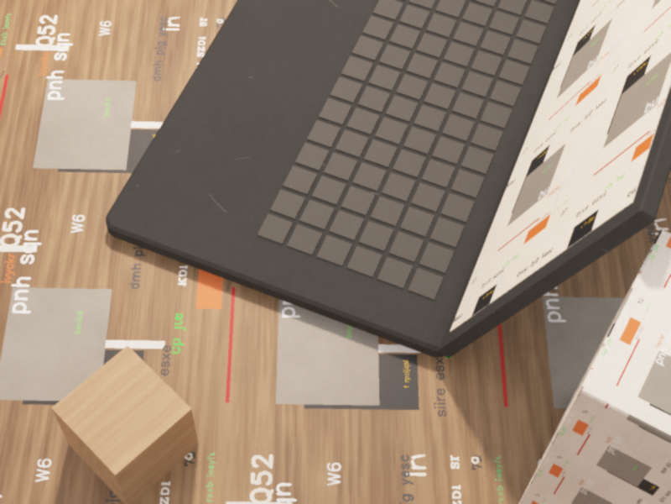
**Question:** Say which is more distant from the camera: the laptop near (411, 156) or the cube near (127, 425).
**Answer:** The more distant is the laptop.

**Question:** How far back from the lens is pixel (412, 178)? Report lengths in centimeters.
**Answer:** 69.5 cm, roughly.

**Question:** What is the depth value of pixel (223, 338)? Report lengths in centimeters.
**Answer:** I'd estimate 64.9 cm.

